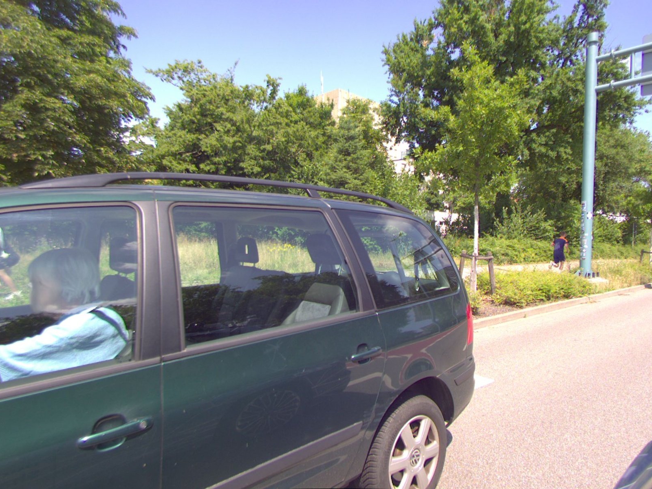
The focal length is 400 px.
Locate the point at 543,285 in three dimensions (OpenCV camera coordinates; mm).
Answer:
(5149, 937, 9428)

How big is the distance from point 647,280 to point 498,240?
296 inches

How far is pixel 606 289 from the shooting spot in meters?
11.2

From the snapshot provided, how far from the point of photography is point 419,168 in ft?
29.3

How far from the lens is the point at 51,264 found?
1.51 metres

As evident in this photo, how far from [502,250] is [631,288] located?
8.06 metres

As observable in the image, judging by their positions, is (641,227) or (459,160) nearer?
(459,160)

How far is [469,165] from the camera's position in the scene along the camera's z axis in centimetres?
864

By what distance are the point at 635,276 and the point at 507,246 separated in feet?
26.7

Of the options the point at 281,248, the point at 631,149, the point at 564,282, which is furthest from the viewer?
the point at 631,149

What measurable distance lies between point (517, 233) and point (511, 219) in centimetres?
281

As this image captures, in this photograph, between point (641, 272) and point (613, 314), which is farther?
point (641, 272)

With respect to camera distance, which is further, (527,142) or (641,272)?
(527,142)

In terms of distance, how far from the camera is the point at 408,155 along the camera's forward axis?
355 inches

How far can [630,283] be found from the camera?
12.7 m

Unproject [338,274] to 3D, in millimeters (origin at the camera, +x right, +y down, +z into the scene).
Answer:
(108, 264, 3672)

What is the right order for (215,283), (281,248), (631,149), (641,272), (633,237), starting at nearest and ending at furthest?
(281,248) < (215,283) < (641,272) < (631,149) < (633,237)

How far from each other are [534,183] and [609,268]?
2741cm

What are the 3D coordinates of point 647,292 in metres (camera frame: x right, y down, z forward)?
(9.65, 1.39, 11.85)

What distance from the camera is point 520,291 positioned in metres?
8.70

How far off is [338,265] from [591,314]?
7.21 metres

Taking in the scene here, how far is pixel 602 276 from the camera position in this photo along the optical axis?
1214cm

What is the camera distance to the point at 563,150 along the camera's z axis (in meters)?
22.2
